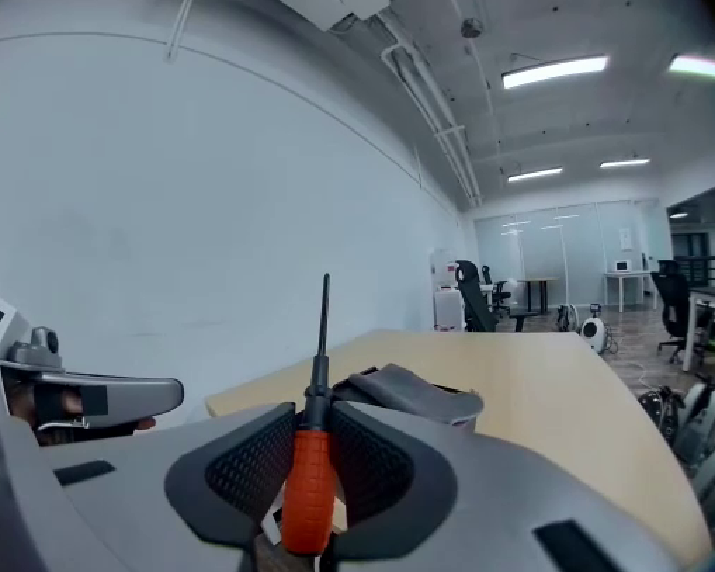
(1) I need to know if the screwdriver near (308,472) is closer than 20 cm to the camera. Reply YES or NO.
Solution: YES
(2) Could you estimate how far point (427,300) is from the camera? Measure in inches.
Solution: ~79.8 in
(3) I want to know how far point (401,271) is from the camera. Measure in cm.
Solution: ~160.5 cm
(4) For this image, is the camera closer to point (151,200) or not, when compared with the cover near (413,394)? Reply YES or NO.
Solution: NO
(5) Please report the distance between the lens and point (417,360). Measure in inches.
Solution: ~27.3 in
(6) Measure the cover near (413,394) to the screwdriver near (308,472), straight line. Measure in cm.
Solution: ~30.7 cm
